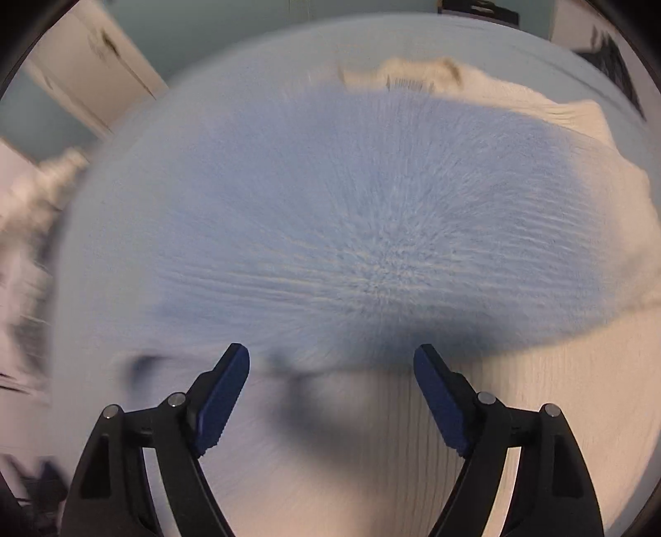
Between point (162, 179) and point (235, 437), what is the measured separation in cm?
27.8

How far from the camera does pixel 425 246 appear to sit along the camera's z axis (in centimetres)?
14.5

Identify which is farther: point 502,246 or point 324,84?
point 324,84

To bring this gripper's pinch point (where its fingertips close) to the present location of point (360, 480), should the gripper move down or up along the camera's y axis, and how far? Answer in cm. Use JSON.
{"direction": "down", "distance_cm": 7.9}

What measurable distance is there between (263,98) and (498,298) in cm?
30.0

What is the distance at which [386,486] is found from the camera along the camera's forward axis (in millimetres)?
111

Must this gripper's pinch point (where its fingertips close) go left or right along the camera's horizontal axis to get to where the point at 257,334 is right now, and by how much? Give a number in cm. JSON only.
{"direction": "left", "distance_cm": 4.9}

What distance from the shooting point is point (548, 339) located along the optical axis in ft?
0.374

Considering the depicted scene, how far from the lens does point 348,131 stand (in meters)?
0.184

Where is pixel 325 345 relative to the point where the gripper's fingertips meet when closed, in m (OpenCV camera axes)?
(-0.005, -0.001, 0.015)

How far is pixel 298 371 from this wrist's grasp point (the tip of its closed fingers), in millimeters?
30

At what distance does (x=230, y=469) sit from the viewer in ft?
0.434

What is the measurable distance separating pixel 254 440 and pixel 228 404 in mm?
74

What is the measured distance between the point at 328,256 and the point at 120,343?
20.9 centimetres

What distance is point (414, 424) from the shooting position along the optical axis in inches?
4.74

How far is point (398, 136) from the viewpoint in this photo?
0.174 metres

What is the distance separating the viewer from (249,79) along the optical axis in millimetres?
271

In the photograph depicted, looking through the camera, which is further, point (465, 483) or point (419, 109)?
point (419, 109)

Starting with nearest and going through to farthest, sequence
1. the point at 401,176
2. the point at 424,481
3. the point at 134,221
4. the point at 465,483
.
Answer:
the point at 465,483
the point at 424,481
the point at 401,176
the point at 134,221

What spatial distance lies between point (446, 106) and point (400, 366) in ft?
0.740

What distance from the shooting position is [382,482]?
0.113m

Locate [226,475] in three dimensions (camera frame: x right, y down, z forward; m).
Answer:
(-0.076, 0.137, 0.131)

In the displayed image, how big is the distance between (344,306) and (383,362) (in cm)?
3.9

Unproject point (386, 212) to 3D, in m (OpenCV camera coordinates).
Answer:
(0.034, -0.046, 0.157)

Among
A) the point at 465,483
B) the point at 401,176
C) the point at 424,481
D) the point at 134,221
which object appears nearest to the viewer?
the point at 465,483

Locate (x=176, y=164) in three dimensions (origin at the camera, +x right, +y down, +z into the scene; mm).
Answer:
(-185, -141, 235)

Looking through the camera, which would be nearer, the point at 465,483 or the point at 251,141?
the point at 465,483
